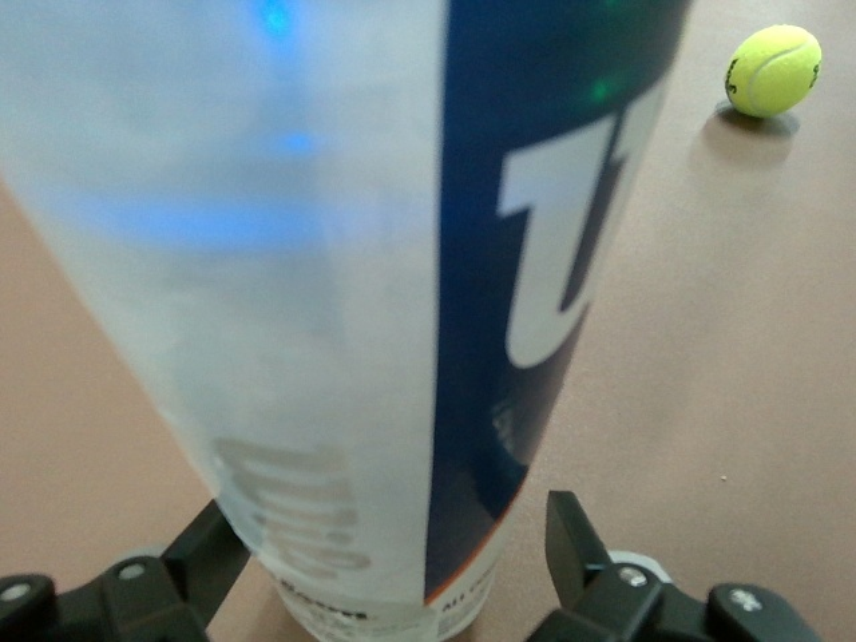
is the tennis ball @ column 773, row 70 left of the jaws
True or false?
False.
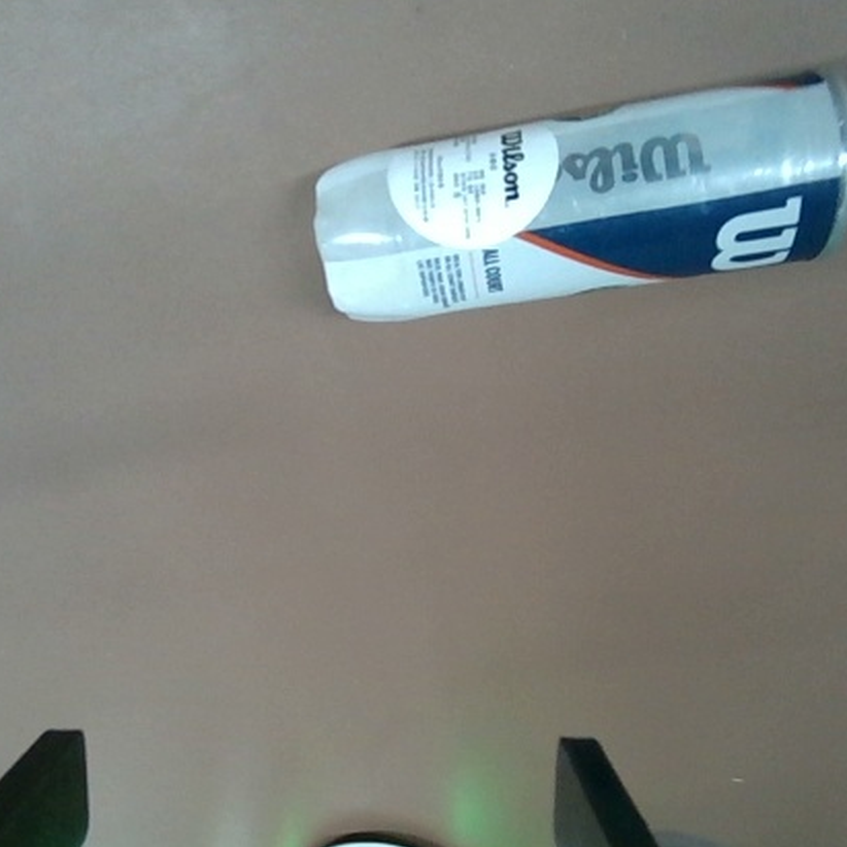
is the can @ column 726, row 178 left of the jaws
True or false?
False.
